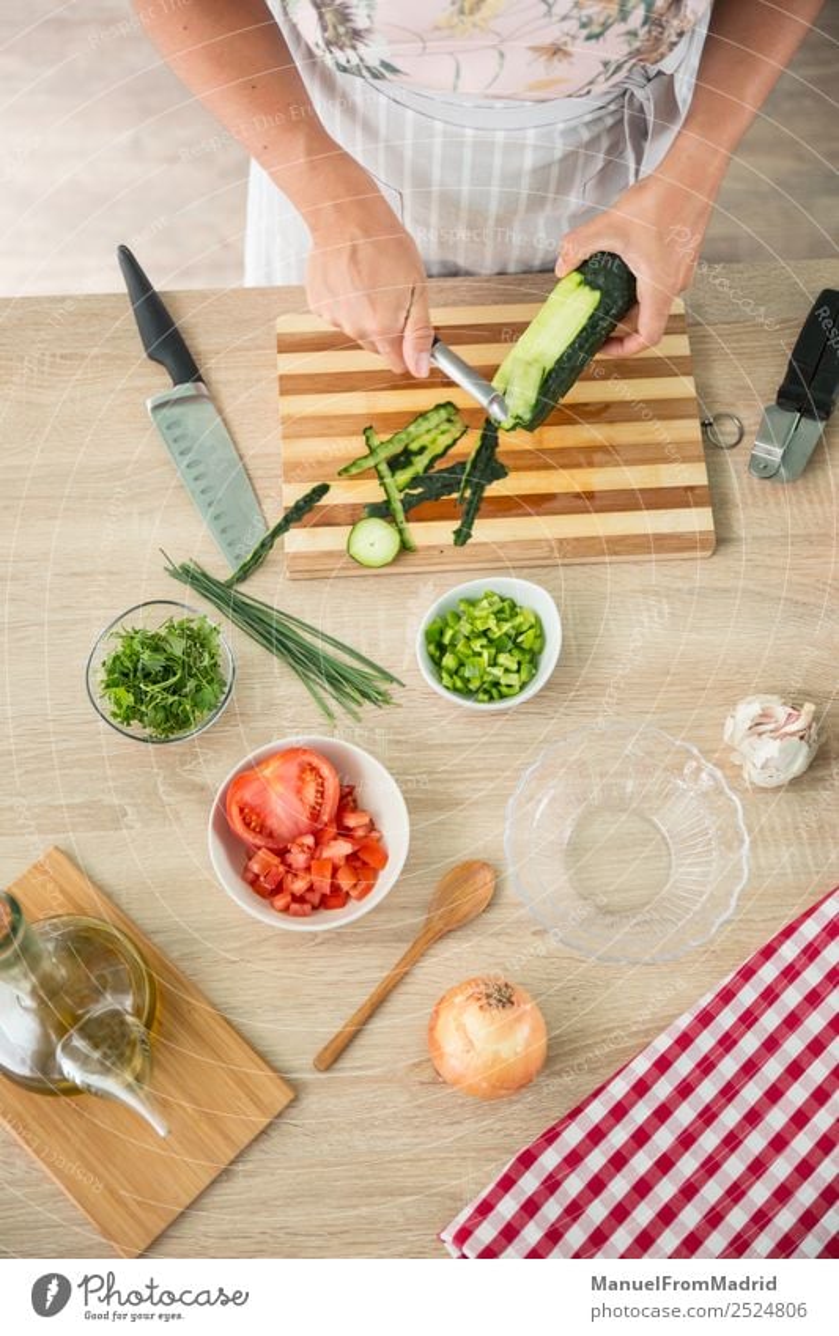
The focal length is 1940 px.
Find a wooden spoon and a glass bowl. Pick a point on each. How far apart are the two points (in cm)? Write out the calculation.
Wooden spoon: at (438, 922), depth ≈ 138.2 cm
Glass bowl: at (627, 844), depth ≈ 142.2 cm
Gap across the image ≈ 14.8 cm
Depth gap = 142.2 - 138.2 = 4.0 cm
Distance = √(gap across the image² + depth gap²) = √(14.8² + 4.0²) = 15.3 cm
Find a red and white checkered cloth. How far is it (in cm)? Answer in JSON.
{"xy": [696, 1130], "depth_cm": 133.2}
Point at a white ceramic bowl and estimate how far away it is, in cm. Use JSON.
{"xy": [369, 798], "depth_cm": 139.2}
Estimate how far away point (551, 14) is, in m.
1.432
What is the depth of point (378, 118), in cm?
161.3
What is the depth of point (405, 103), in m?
1.589
